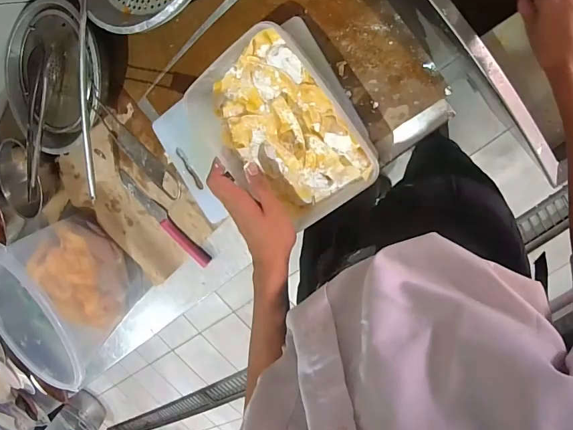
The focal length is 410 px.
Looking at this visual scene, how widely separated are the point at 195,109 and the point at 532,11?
0.435m

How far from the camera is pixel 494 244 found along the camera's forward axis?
1.480 feet

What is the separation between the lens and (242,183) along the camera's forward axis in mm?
548

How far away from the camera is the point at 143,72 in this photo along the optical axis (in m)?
0.608

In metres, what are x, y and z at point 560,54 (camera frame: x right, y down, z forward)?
(0.277, -0.167, 0.330)

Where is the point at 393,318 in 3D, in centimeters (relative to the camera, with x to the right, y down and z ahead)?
(7.6, 7.6, 28.4)

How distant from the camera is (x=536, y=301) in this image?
1.075 feet

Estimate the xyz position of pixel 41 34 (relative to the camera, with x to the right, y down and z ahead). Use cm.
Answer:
(-45.7, -31.2, 59.3)

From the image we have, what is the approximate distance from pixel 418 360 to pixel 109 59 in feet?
2.042

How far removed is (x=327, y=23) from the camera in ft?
1.610

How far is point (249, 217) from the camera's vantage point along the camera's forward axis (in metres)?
0.521

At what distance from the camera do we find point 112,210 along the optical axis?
71.4 cm

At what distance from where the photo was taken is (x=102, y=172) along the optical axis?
0.698 m

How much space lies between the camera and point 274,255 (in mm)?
512
